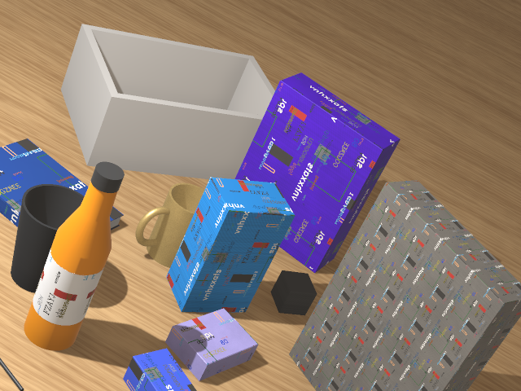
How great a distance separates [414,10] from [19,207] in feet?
5.21

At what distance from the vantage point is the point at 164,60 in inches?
60.22

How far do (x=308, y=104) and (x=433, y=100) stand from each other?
84.1 cm

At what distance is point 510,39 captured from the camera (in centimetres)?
265.6

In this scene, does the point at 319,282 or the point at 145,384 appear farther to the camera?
the point at 319,282

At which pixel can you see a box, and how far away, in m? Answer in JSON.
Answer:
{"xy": [229, 245], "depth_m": 1.149}

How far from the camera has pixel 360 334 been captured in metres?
1.11

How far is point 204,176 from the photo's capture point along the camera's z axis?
1.46 metres

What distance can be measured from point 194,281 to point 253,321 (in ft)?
0.37

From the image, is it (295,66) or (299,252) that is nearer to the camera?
(299,252)

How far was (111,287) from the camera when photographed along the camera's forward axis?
46.53 inches

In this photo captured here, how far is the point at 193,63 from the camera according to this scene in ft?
5.09

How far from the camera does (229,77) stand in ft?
5.24

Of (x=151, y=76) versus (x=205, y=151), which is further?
(x=151, y=76)

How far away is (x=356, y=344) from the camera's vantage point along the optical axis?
1.12m

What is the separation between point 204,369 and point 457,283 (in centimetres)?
30.9

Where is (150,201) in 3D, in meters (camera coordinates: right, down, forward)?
(-0.157, 0.009, 1.361)

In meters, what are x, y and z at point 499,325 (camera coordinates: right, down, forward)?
(0.247, 0.134, 0.988)
